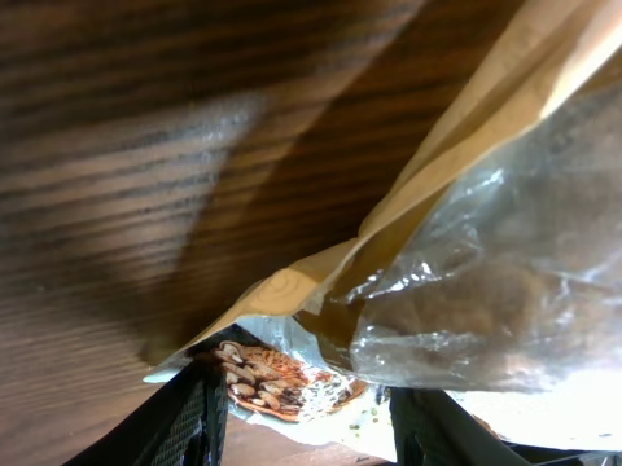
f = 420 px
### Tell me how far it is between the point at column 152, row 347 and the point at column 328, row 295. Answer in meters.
about 0.045 m

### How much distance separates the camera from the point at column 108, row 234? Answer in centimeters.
about 6.0 cm

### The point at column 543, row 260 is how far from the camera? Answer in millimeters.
about 61 mm

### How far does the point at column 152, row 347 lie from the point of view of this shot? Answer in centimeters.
about 8.9 cm

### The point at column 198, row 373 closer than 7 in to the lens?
yep

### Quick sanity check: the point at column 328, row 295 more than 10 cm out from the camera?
nope

